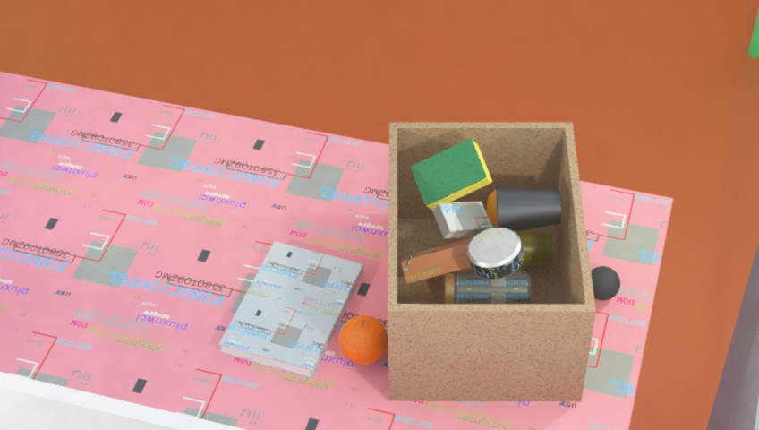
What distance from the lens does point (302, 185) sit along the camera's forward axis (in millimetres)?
2493

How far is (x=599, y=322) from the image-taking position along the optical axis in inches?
89.36

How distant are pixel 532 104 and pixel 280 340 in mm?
1649

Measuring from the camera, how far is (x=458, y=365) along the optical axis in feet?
6.890

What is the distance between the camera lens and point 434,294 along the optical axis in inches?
91.01

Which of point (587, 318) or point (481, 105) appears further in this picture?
point (481, 105)

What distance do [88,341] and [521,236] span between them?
730mm

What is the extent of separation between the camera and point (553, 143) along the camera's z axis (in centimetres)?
229.5

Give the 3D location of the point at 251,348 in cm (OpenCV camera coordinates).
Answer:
(-20.3, 21.2, 221.5)

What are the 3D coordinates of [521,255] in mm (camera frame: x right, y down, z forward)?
(219, 63, 2147)

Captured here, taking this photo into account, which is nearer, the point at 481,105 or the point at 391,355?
the point at 391,355

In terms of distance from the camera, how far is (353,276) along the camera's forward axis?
2.316 meters

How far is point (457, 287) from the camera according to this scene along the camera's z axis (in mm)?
2248

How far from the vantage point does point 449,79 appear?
3766 mm

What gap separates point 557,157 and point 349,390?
0.523 meters

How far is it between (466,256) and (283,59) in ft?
5.694

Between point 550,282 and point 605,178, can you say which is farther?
point 605,178
